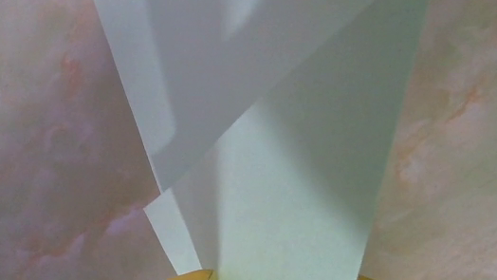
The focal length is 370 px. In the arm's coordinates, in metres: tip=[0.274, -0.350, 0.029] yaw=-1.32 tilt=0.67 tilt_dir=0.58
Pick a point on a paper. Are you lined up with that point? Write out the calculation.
Paper: pixel (310, 13)
Going straight down, the gripper lands at: (269, 265)
Error right in the picture ≈ 0.010 m
Error up in the picture ≈ 0.070 m
Picture right, in the arm's axes = (cos(yaw), sin(yaw)) = (cos(-1.32), sin(-1.32)) = (0.248, -0.969)
Picture up, in the arm's axes = (-sin(yaw), cos(yaw)) = (0.969, 0.248)
Move = error right × picture right + error up × picture up = 0.010 × (0.248, -0.969) + 0.070 × (0.969, 0.248) = (0.070, 0.008) m
Target = tip + move = (0.274, -0.350) + (0.070, 0.008) = (0.344, -0.342) m
Length of the move = √(0.070² + 0.008²) = 0.070 m
Lined up (within 0.02 m)? 0.070 ≥ 0.02, so no
